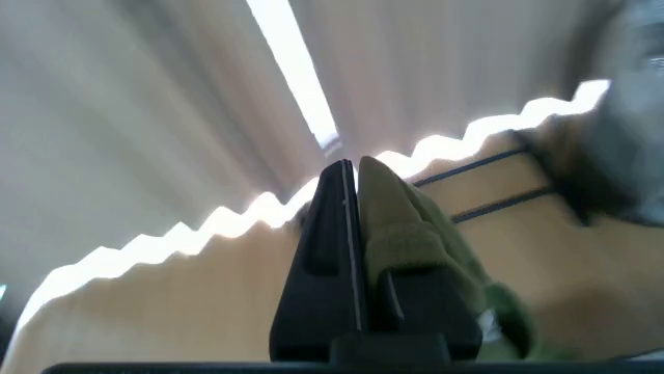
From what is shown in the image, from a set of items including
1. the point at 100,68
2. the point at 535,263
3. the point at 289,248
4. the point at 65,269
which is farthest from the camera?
the point at 65,269

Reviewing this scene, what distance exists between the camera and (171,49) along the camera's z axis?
2.434 ft

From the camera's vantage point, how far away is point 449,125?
108.4 cm

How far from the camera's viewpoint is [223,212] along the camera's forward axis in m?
1.229

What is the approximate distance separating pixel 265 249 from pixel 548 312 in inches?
32.29

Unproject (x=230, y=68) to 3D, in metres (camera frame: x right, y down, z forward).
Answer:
(-0.231, -0.279, 0.822)

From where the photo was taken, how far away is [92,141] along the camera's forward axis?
0.900 m

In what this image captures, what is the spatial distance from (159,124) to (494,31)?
0.891 metres

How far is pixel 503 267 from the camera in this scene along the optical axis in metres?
0.894

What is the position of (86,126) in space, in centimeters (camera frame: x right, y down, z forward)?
(-61.0, -14.7, 86.8)

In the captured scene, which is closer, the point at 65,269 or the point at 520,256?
the point at 520,256

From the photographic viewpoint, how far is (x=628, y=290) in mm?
784

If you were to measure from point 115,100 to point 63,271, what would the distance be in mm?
936

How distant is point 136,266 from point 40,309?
1.379 feet

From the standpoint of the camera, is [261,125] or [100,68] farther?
[261,125]

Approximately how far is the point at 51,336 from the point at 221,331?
2.305 feet

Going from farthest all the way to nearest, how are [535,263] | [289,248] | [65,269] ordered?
[65,269], [289,248], [535,263]

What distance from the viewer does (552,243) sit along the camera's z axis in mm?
891

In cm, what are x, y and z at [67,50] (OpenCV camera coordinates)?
(-53.2, -27.5, 70.5)

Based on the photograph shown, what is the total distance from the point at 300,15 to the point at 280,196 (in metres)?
0.619

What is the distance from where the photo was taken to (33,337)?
1251 mm

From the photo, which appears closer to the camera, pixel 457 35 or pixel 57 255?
pixel 457 35

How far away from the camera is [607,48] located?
71.8 cm
